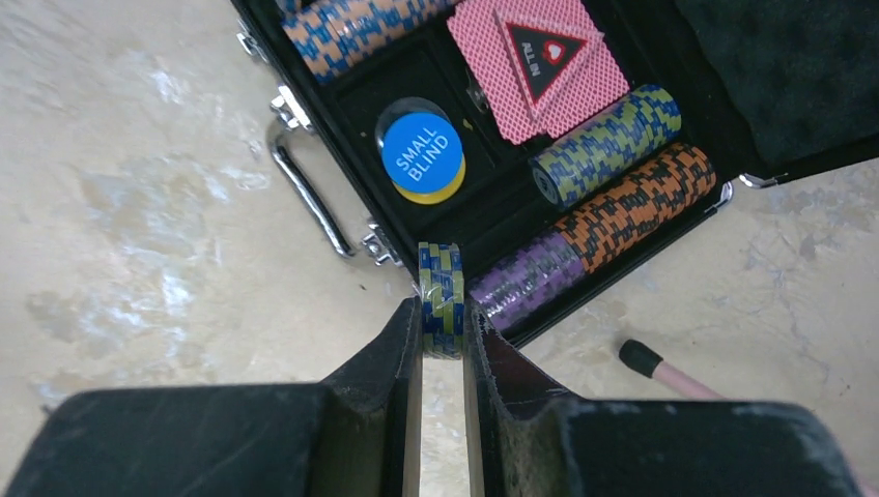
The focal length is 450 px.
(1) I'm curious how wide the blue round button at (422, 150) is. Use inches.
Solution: 2in
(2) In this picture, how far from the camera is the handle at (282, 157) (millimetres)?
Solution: 287mm
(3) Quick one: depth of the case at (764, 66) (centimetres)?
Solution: 26cm
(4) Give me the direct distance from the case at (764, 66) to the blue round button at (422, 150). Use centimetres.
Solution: 21cm
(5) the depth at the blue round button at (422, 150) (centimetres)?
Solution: 28cm
